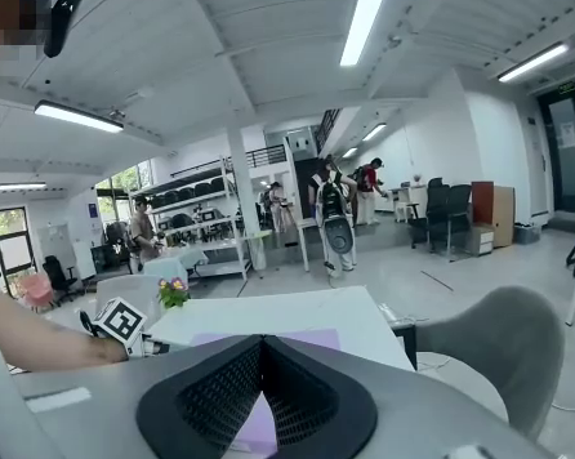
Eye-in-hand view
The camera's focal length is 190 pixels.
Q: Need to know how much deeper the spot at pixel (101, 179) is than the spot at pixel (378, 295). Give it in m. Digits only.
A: 1.46
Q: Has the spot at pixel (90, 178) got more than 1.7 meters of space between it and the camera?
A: yes
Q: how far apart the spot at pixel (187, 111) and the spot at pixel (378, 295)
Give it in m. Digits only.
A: 3.73
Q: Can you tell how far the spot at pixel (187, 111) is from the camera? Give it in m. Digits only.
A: 2.64
